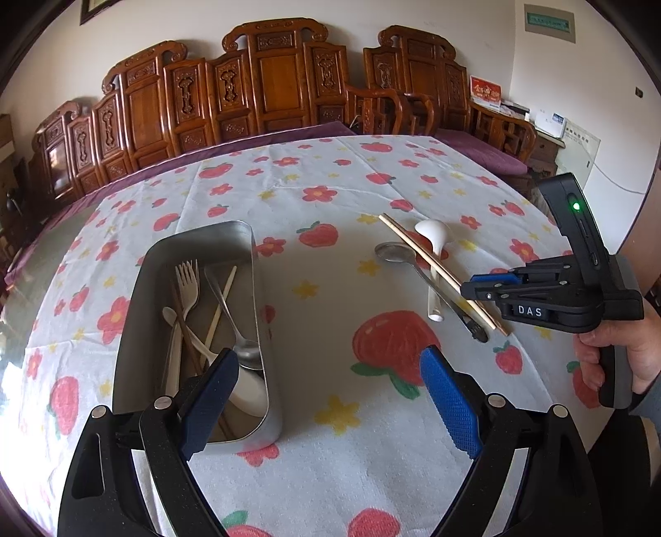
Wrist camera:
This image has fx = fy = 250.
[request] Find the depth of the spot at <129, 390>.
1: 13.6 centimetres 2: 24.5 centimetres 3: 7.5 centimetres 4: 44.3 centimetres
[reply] 1
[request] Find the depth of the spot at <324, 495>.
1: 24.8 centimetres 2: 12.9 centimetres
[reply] 2
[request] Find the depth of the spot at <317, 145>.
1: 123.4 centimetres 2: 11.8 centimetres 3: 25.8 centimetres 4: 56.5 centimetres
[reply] 4
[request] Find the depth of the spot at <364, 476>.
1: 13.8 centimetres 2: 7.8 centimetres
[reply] 1
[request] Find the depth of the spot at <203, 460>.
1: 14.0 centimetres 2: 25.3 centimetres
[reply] 1
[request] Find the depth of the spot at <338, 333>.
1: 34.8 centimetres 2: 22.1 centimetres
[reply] 2
